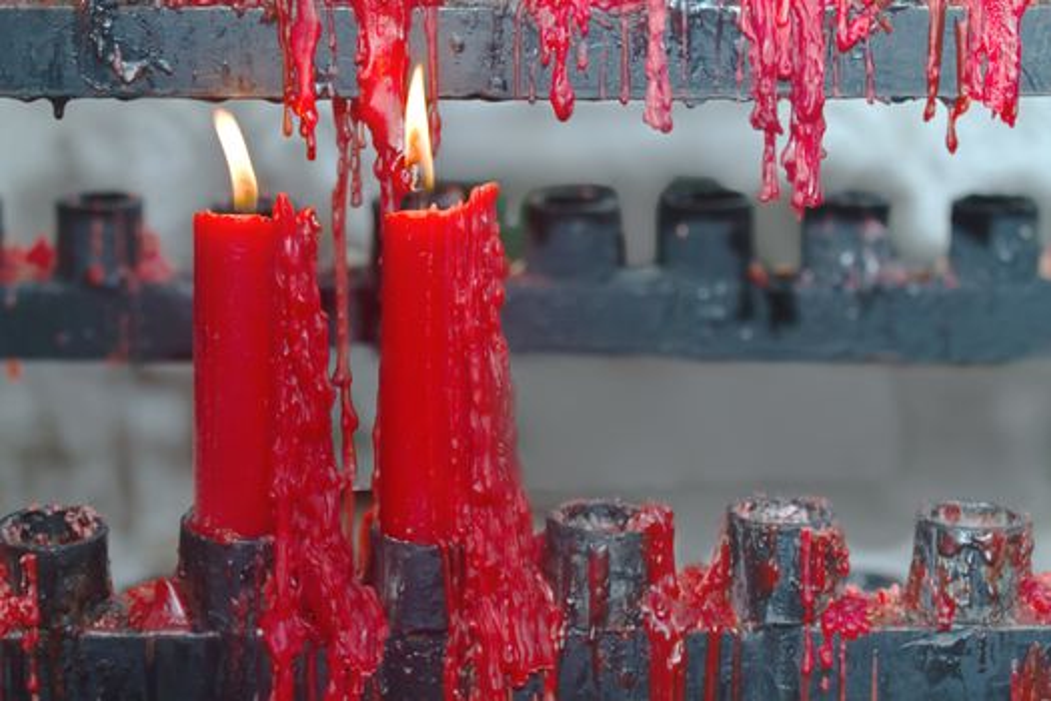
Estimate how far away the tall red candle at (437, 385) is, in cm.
118.3
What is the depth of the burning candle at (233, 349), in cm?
119.5
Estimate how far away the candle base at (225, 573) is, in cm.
121.3
